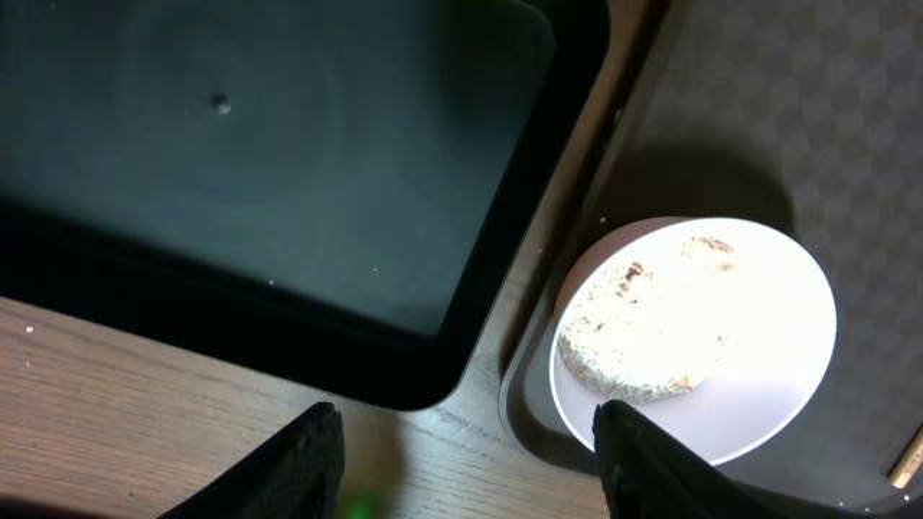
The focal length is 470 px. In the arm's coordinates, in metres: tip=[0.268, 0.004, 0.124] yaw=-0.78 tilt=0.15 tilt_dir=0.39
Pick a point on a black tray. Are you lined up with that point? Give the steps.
Black tray: at (280, 156)
Going straight down, the gripper lands at: (446, 244)
Gap right in the image ≈ -0.074 m
Gap up in the image ≈ 0.041 m
Image right, in the arm's axes = (cos(yaw), sin(yaw)) = (cos(-0.78), sin(-0.78)) = (0.711, -0.703)
Image up, in the arm's axes = (-sin(yaw), cos(yaw)) = (0.703, 0.711)
Move = gap right × image right + gap up × image up = -0.074 × (0.711, -0.703) + 0.041 × (0.703, 0.711) = (-0.024, 0.081) m
New position = tip + move = (0.268, 0.004) + (-0.024, 0.081) = (0.244, 0.085) m
Distance to move = √((-0.024)² + 0.081²) = 0.084 m
Lined up (within 0.02 m)? 0.084 ≥ 0.02, so no
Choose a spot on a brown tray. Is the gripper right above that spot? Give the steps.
Brown tray: at (681, 143)
Going straight down, the gripper lands at: (446, 244)
Gap right in the image ≈ 0.106 m
Gap up in the image ≈ 0.048 m
Image right, in the arm's axes = (cos(yaw), sin(yaw)) = (cos(-0.78), sin(-0.78)) = (0.711, -0.703)
Image up, in the arm's axes = (-sin(yaw), cos(yaw)) = (0.703, 0.711)
Move = gap right × image right + gap up × image up = 0.106 × (0.711, -0.703) + 0.048 × (0.703, 0.711) = (0.109, -0.040) m
New position = tip + move = (0.268, 0.004) + (0.109, -0.040) = (0.377, -0.036) m
Distance to move = √(0.109² + (-0.040)²) = 0.116 m
Lined up (within 0.02 m)? 0.116 ≥ 0.02, so no
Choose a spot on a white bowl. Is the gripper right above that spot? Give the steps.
White bowl: at (726, 417)
Going straight down, the gripper lands at: (446, 244)
Gap right in the image ≈ 0.135 m
Gap up in the image ≈ -0.080 m
Image right, in the arm's axes = (cos(yaw), sin(yaw)) = (cos(-0.78), sin(-0.78)) = (0.711, -0.703)
Image up, in the arm's axes = (-sin(yaw), cos(yaw)) = (0.703, 0.711)
Move = gap right × image right + gap up × image up = 0.135 × (0.711, -0.703) + (-0.080) × (0.703, 0.711) = (0.040, -0.152) m
New position = tip + move = (0.268, 0.004) + (0.040, -0.152) = (0.308, -0.148) m
Distance to move = √(0.040² + (-0.152)²) = 0.157 m
Lined up (within 0.02 m)? 0.157 ≥ 0.02, so no
